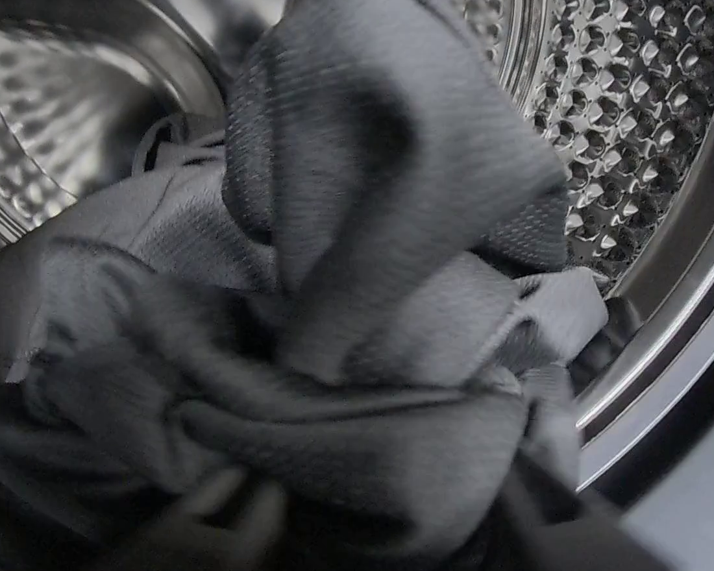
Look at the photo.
farther item, the surface at (105,24) vs the surface at (622,441) ... The surface at (105,24)
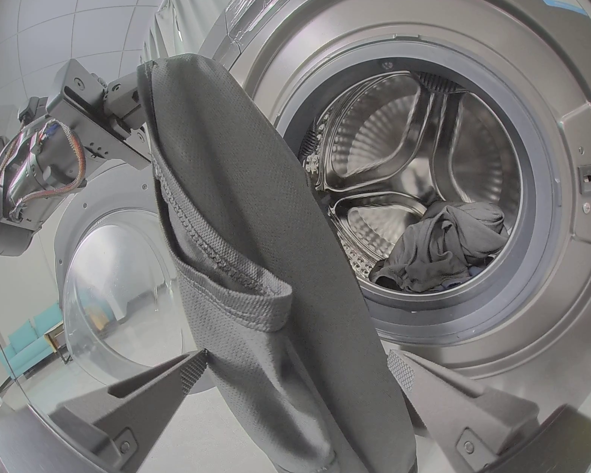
farther item, the surface at (418,281) vs the drum @ (382,139) ... The drum @ (382,139)
